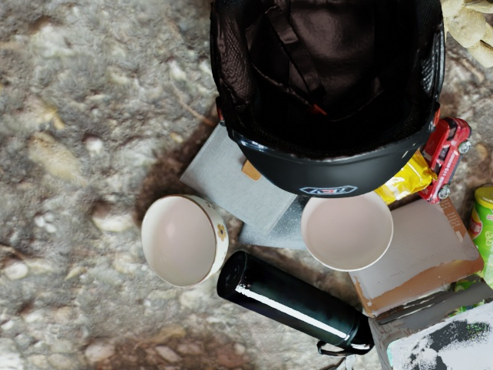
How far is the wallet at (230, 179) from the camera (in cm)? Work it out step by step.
Edges: (199, 150), (285, 211)
True size across the view ≈ 13.0 cm
Size in the image = √((285 - 199)² + (211 - 150)²) = 105 px
Focal length ≈ 700 px
Depth = focal length × true size / size in the image = 700 × 13.0 / 105 = 86.7 cm
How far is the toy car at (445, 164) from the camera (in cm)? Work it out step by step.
Edges: (461, 118), (424, 199)
True size across the view ≈ 12.0 cm
Size in the image = √((461 - 424)² + (199 - 118)²) = 89 px
Depth = focal length × true size / size in the image = 700 × 12.0 / 89 = 94.4 cm
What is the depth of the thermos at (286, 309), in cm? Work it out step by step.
Edges: (223, 265), (372, 347)
True size across the view ≈ 23.7 cm
Size in the image = √((372 - 223)² + (347 - 265)²) = 170 px
Depth = focal length × true size / size in the image = 700 × 23.7 / 170 = 97.6 cm
